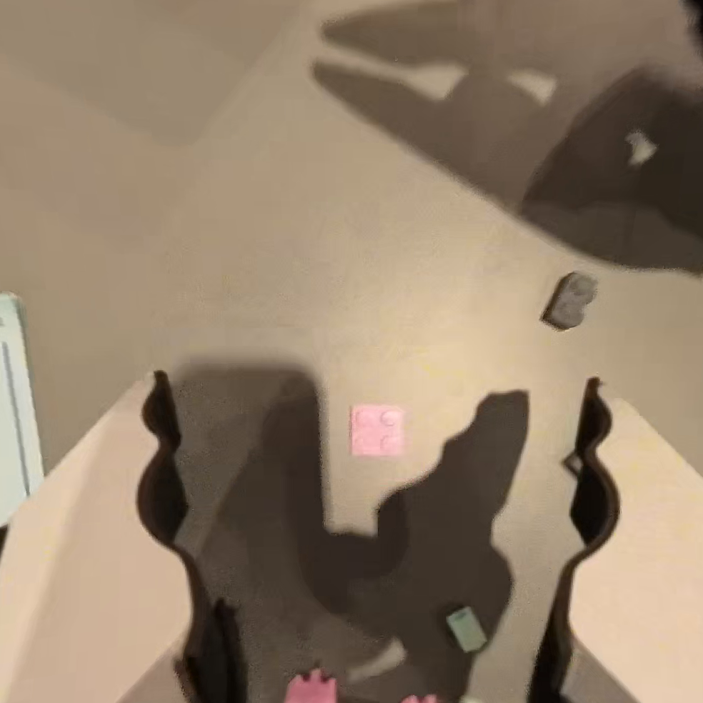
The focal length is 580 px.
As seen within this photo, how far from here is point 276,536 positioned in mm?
181

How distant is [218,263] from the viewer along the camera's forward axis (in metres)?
0.191

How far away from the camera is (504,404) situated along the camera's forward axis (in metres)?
0.185

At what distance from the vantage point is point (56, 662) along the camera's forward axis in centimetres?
6.5

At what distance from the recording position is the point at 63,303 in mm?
190

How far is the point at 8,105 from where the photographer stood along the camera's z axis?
0.643 feet

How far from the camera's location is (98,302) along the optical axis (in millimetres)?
190

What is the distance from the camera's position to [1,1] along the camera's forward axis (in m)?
0.199

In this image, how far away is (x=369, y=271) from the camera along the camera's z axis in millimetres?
190
